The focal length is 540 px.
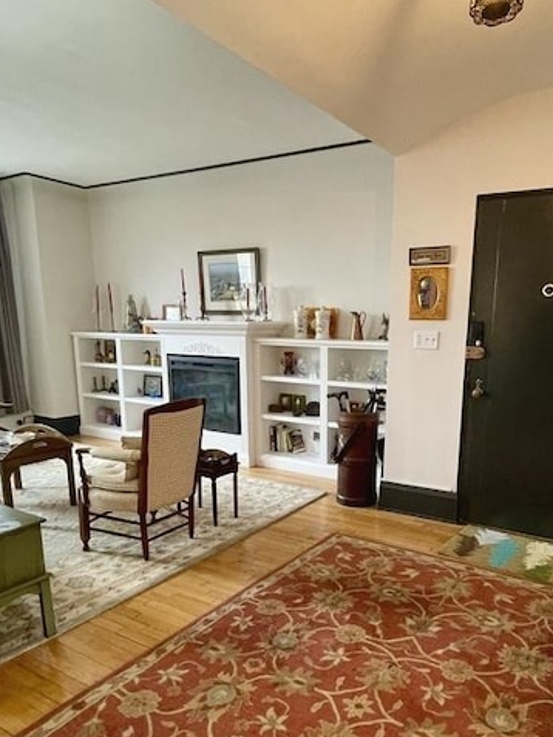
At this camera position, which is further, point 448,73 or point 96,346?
point 96,346

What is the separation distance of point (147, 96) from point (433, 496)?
3201 millimetres

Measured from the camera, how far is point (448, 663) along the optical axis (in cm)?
195

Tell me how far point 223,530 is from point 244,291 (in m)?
2.73

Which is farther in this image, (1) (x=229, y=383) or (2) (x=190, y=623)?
(1) (x=229, y=383)

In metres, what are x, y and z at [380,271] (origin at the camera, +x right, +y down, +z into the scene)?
(0.91, -0.78, 4.68)

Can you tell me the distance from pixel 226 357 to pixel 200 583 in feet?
8.69

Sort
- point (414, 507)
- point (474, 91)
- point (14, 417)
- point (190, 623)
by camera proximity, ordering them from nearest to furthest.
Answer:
point (190, 623), point (474, 91), point (414, 507), point (14, 417)

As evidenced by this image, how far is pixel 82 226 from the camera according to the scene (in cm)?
676

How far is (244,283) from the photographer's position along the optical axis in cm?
549

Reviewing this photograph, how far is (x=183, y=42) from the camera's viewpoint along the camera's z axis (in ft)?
10.1

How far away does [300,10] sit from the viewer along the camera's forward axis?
2148 mm

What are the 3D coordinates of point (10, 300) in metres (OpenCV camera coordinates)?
(-2.86, -0.67, 6.41)

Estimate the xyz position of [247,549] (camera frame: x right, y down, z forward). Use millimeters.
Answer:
(-159, 1087, 3126)

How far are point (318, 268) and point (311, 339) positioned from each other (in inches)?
27.2

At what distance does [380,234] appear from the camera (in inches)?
184

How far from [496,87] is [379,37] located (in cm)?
96

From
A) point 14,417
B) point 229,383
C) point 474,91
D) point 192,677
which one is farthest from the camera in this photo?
point 14,417

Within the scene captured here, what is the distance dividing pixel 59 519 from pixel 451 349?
285 centimetres

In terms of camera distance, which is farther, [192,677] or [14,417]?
[14,417]

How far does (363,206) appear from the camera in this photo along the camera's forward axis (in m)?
4.77

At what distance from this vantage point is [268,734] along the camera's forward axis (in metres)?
1.64

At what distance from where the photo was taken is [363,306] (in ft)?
15.7
